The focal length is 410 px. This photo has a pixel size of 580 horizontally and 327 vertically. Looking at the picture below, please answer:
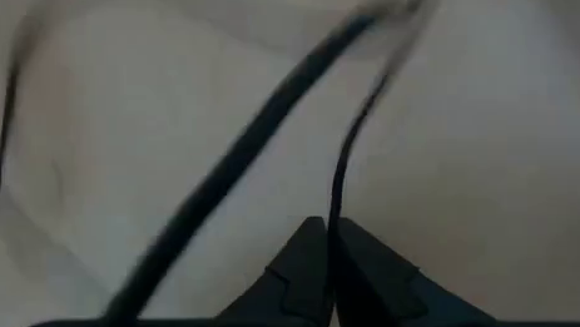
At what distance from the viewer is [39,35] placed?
0.483 feet

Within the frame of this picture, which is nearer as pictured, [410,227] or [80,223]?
[410,227]

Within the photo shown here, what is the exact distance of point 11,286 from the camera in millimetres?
142

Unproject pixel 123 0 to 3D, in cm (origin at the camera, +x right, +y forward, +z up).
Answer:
(-5.8, 13.9, 5.6)

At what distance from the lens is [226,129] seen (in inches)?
4.96

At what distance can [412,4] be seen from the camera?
0.376ft

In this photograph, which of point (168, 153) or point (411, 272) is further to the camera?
point (168, 153)

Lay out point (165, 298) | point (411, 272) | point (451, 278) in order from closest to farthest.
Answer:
point (411, 272) < point (451, 278) < point (165, 298)

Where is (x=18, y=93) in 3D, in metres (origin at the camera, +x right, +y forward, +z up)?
(-0.100, 0.148, 0.026)

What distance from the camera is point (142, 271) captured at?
0.130 m

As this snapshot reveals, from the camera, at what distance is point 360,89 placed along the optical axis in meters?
0.116

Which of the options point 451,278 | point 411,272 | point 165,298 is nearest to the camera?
point 411,272

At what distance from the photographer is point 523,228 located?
103mm

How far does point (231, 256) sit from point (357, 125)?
5.4cm

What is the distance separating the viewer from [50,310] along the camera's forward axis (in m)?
0.136

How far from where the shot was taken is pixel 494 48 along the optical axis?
4.26 inches

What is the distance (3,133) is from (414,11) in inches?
5.83

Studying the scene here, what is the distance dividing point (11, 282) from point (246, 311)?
126mm

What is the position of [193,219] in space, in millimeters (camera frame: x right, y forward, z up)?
(-30, 126, -17)

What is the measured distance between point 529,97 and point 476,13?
27 mm

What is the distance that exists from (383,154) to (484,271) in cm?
4.0
